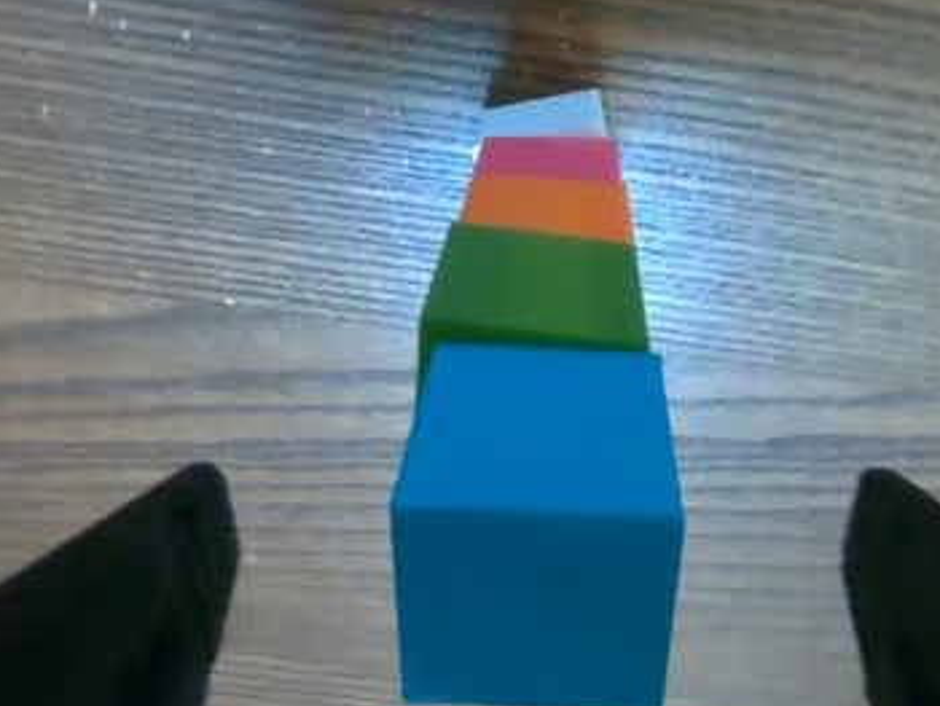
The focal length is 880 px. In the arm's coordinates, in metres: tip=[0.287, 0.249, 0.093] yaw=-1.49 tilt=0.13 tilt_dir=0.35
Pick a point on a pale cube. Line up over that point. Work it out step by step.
Pale cube: pixel (551, 114)
Spot straight below the gripper: (535, 513)
Error right in the picture ≈ -0.002 m
Error up in the picture ≈ 0.021 m
Picture right, in the arm's axes = (cos(yaw), sin(yaw)) = (cos(-1.49), sin(-1.49)) = (0.081, -0.997)
Picture up, in the arm's axes = (-sin(yaw), cos(yaw)) = (0.997, 0.081)
Move = error right · picture right + error up · picture up = -0.002 · (0.081, -0.997) + 0.021 · (0.997, 0.081) = (0.021, 0.004) m
Target = tip + move = (0.287, 0.249) + (0.021, 0.004) = (0.308, 0.253) m
Distance to move = √(0.021² + 0.004²) = 0.021 m
Lined up already (within 0.02 m)? 0.021 ≥ 0.02, so no
